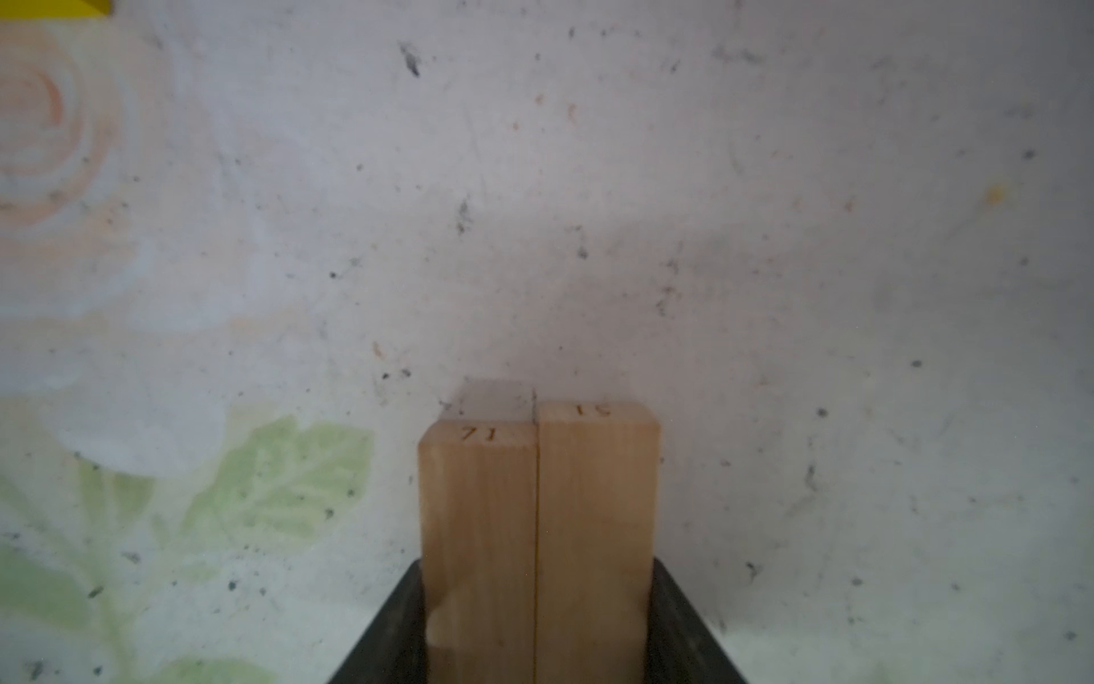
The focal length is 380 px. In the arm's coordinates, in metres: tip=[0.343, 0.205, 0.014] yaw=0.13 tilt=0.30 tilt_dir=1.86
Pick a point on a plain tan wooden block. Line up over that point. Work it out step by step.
Plain tan wooden block: pixel (476, 459)
Where the gripper would land: (532, 581)
Offset right in the picture ≈ -0.011 m
Offset up in the picture ≈ 0.035 m
Picture right, in the arm's axes = (cos(yaw), sin(yaw)) = (cos(0.13), sin(0.13)) = (0.992, 0.130)
Picture up, in the arm's axes = (-sin(yaw), cos(yaw)) = (-0.130, 0.992)
Move = offset right × picture right + offset up × picture up = -0.011 × (0.992, 0.130) + 0.035 × (-0.130, 0.992) = (-0.015, 0.033) m
New position = tip + move = (0.343, 0.205) + (-0.015, 0.033) = (0.328, 0.238) m
Length of the move = √((-0.015)² + 0.033²) = 0.036 m
Already lined up (within 0.02 m)? 0.036 ≥ 0.02, so no
